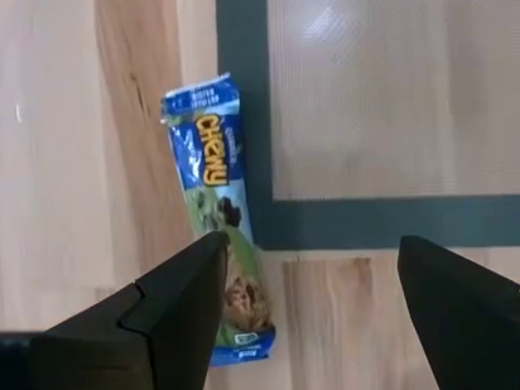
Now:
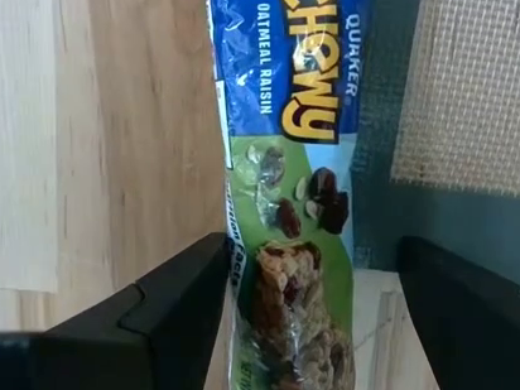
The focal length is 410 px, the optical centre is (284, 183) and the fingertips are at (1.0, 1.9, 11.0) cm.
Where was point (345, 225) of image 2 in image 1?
[241, 223]
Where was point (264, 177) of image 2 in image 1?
[197, 204]
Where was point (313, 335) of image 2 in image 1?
[232, 279]
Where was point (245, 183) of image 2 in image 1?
[190, 208]
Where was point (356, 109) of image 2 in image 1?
[241, 168]
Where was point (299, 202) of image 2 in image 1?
[215, 214]
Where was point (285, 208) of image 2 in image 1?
[210, 218]
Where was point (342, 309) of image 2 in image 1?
[249, 265]
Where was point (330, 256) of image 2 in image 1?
[235, 237]
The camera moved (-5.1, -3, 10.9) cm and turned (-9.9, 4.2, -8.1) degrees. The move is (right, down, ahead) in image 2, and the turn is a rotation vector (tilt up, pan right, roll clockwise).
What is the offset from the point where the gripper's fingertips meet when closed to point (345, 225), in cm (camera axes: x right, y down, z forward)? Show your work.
Match in image 1: (241, 223)
Lens distortion: small
With the camera's turn undone = (241, 223) rotated by (9.9, -4.2, 8.1) degrees = (210, 144)
Parallax in x = 210 - 345 = -135 px
Pixels from centre = 210 - 284 = -74 px
Depth = (focal length · move right - pixels from centre · move ahead) / parallax = (410 · (-5.1) - (-74) · 10.9) / (-135) = (-2091 - (-806.6)) / (-135) = -1284.4 / (-135) = 9.5 cm
Right of the camera = (x - centre x) · depth / focal length = (345 - 284) · 9.5 / 410 = 1.4 cm
Down from the camera = (y - centre y) · depth / focal length = (225 - 183) · 9.5 / 410 = 1.0 cm
From the fingertips = (right, down, depth) - fingertips = (1.4, 1.0, 9.5) - (1.0, 1.9, 11.0) = (0.4, -0.9, -1.5) cm
Between the fingers? maybe
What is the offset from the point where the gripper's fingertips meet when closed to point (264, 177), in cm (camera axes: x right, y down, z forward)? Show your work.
Match in image 1: (197, 204)
Lens distortion: small
With the camera's turn undone = (197, 204) rotated by (9.9, -4.2, 8.1) degrees = (167, 118)
Parallax in x = 167 - 264 = -97 px
Pixels from centre = 167 - 284 = -117 px
Depth = (focal length · move right - pixels from centre · move ahead) / parallax = (410 · (-5.1) - (-117) · 10.9) / (-97) = (-2091 - (-1275.3)) / (-97) = -815.7 / (-97) = 8.4 cm
Right of the camera = (x - centre x) · depth / focal length = (264 - 284) · 8.4 / 410 = -0.4 cm
Down from the camera = (y - centre y) · depth / focal length = (177 - 183) · 8.4 / 410 = -0.1 cm
From the fingertips = (right, down, depth) - fingertips = (-0.4, -0.1, 8.4) - (1.0, 1.9, 11.0) = (-1.4, -2.0, -2.6) cm
Between the fingers? no
